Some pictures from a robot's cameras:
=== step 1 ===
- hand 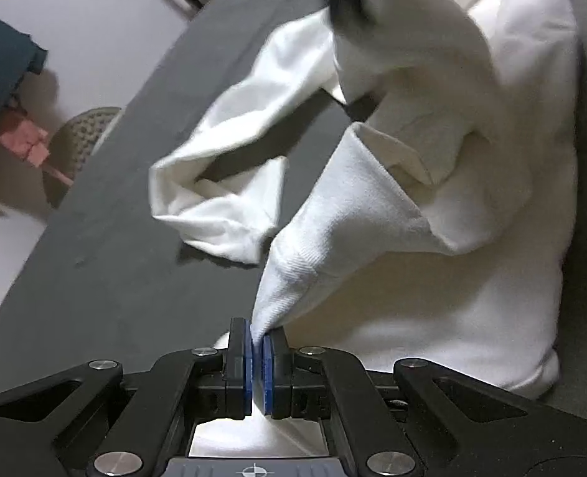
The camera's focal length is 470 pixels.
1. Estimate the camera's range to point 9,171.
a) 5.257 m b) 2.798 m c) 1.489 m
c) 1.489 m
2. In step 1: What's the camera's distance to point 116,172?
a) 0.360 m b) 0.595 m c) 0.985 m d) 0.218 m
b) 0.595 m
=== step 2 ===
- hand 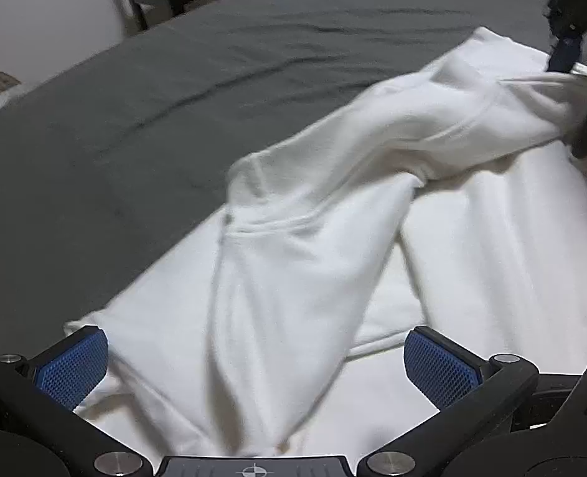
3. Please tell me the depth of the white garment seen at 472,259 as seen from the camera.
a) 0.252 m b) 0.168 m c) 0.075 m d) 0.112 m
a) 0.252 m
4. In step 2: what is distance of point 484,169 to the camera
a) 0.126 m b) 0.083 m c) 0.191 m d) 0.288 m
d) 0.288 m
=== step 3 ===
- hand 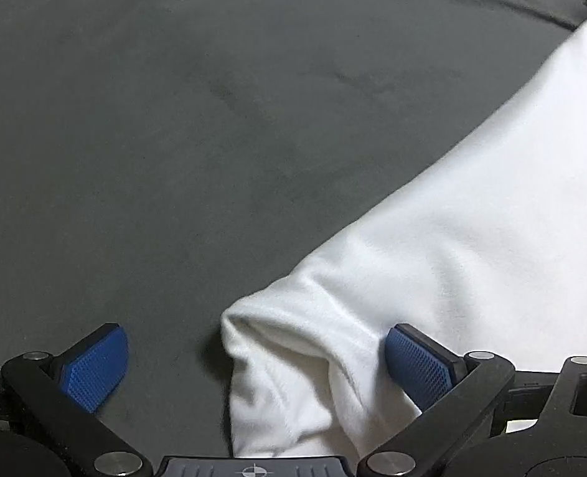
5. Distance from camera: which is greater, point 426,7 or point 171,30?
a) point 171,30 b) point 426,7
b) point 426,7
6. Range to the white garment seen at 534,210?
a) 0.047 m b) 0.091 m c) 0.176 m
c) 0.176 m
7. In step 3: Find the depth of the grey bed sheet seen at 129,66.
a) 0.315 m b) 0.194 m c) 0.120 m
b) 0.194 m
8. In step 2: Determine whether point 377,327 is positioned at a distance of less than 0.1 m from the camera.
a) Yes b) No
b) No
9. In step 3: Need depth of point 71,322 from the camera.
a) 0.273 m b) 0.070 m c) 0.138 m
c) 0.138 m
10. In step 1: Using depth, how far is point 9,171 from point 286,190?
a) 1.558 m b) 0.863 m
a) 1.558 m
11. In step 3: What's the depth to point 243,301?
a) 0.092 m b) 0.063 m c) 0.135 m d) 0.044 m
c) 0.135 m
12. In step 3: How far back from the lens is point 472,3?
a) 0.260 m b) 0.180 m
a) 0.260 m
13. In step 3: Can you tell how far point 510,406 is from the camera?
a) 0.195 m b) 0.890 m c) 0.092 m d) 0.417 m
c) 0.092 m
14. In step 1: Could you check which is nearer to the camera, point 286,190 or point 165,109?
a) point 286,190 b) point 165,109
a) point 286,190
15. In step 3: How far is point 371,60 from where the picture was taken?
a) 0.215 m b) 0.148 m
a) 0.215 m
